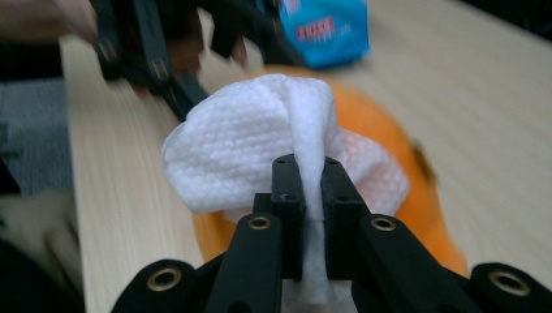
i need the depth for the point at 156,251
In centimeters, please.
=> around 19.3 centimeters
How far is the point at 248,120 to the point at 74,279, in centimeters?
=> around 28.3 centimeters
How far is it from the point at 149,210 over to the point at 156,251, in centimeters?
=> around 3.4 centimeters
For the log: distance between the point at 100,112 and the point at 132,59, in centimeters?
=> around 18.5 centimeters
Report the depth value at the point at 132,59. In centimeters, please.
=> around 13.0 centimeters
